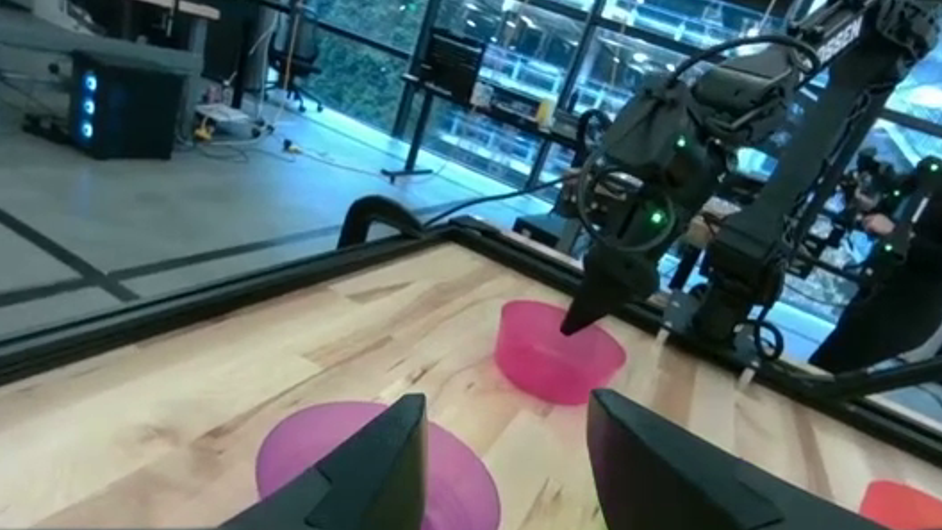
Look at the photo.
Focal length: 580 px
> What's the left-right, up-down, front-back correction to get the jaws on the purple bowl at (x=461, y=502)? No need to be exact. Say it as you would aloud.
Five millimetres left, one hundred forty-five millimetres down, one hundred sixty-three millimetres forward
